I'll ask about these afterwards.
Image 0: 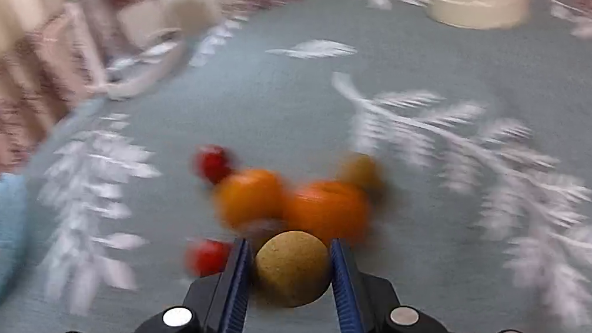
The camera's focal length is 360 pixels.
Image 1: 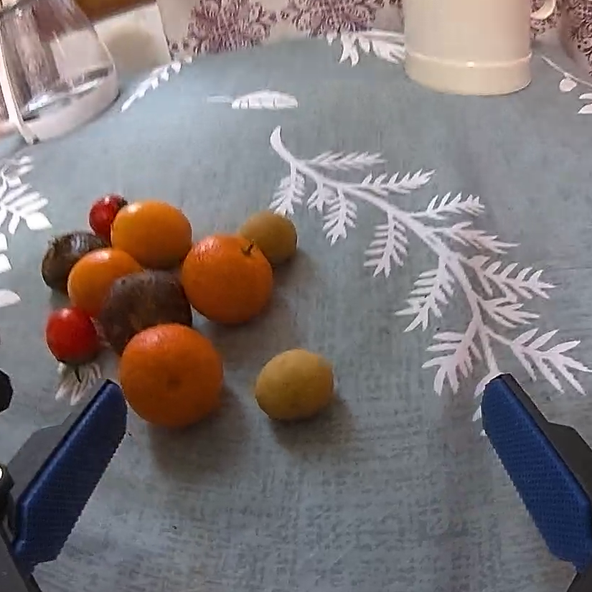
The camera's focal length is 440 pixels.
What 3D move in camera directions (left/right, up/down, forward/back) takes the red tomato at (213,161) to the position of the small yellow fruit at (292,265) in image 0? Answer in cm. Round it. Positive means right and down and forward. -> [+6, +3, -16]
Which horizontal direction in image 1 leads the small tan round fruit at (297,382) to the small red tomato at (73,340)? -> left
